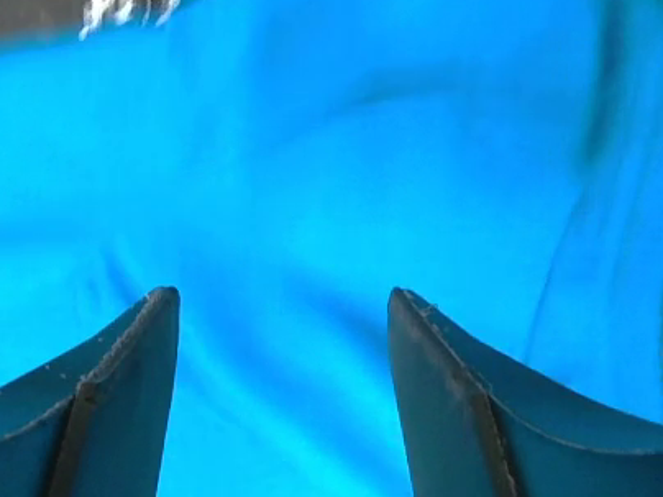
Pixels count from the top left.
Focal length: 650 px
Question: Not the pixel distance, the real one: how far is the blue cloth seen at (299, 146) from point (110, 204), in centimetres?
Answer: 8 cm.

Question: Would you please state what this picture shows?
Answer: The picture shows two dark gripper fingers in front of a bright blue, softly creased material that fills most of the view.

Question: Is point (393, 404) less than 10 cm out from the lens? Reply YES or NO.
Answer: NO.

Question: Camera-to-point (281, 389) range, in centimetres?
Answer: 25 cm.

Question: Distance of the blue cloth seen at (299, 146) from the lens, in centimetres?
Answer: 21 cm.

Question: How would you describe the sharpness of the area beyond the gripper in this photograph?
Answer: Soft and blurry

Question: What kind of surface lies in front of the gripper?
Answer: A creased, bright blue fabric-like surface

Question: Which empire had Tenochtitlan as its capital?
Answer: Tenochtitlan was the capital of the Aztec Empire.

